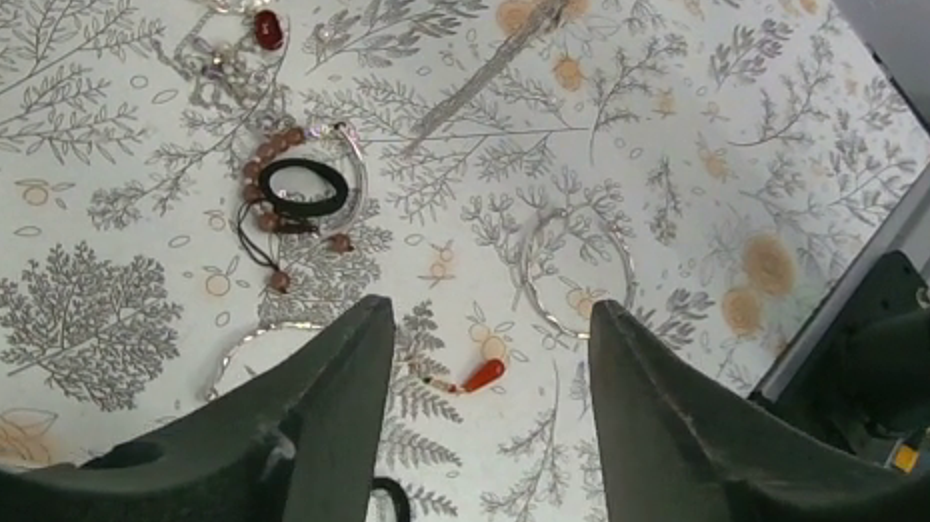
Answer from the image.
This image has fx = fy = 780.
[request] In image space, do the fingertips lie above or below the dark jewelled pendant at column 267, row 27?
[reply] Below.
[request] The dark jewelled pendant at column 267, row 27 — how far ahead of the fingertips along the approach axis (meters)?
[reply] 0.208m.
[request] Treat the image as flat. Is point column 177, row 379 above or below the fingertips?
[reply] Below.
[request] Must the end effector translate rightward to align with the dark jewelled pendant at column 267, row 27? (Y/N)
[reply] N.
